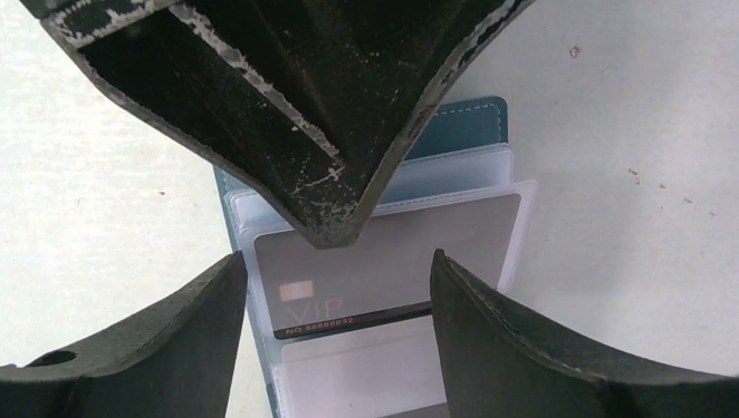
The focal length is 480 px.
Tell me the distance between the camera and the grey credit card at (391,265).
Somewhere near 17.3 centimetres.
If I'm looking through this camera, how far away is the open teal card holder at (473,122)?
17.4 centimetres or so.
the depth at the small gold chip at (295,290)?
It's roughly 16.8 centimetres from the lens.
depth of point (72,66)
Close to 14.8 centimetres.
Give the depth of point (400,195) relative to the camera.
Somewhere near 16.8 centimetres.
Tell me whether point (339,409) is closer to the camera than point (212,106). (Y/N)
N.
